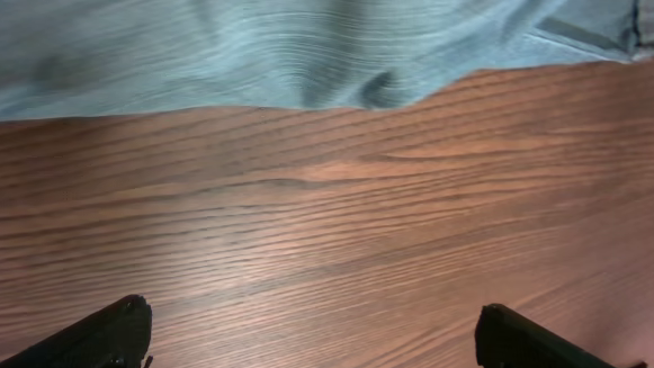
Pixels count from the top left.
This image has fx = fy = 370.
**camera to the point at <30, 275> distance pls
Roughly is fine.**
About 17 cm.

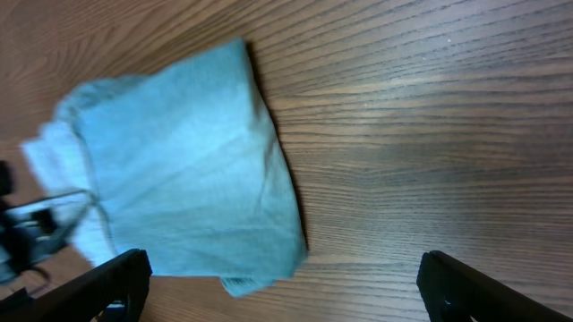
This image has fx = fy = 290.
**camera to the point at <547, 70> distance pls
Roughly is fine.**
About 19 cm.

